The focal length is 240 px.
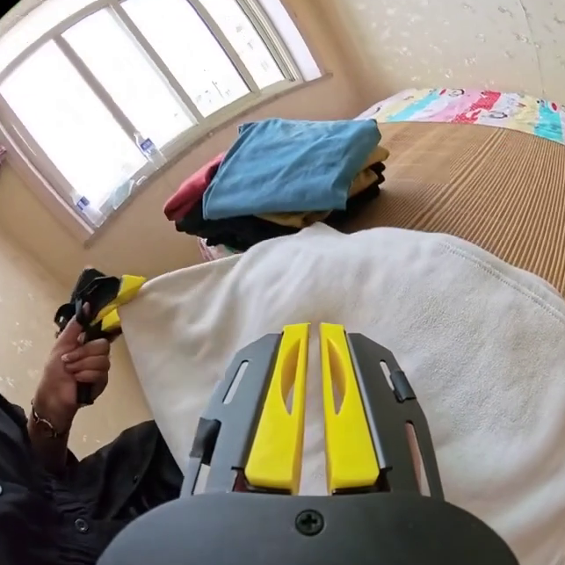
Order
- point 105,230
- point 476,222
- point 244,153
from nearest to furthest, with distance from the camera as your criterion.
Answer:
point 476,222
point 244,153
point 105,230

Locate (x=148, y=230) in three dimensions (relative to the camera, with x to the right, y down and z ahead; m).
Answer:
(-0.754, -0.315, 1.295)

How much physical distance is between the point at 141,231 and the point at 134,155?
1.533 feet

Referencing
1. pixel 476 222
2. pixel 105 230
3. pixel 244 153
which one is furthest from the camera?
pixel 105 230

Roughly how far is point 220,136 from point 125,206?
25.84 inches

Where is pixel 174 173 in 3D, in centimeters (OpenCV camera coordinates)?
(-60.4, -62.4, 127.9)

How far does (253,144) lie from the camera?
0.502 m

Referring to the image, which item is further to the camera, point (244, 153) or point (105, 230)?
point (105, 230)

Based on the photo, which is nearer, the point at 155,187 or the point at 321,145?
the point at 321,145

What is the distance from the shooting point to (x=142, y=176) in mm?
1240

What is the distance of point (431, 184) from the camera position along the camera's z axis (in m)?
0.480

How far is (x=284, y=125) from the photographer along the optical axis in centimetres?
51.3

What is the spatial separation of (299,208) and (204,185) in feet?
0.986

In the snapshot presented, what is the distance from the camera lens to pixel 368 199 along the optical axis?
52.8 centimetres

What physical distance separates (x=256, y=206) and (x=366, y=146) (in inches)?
8.86

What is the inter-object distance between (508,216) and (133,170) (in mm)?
1666

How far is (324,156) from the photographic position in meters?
0.380

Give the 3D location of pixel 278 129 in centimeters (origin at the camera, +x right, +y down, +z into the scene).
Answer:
(-1.7, -34.0, 50.4)

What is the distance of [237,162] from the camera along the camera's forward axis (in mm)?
488

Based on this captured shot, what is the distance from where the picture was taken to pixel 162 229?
1.337 m

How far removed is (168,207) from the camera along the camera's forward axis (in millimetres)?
646

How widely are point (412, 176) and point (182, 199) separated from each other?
58.1 cm

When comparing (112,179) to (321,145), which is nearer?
(321,145)
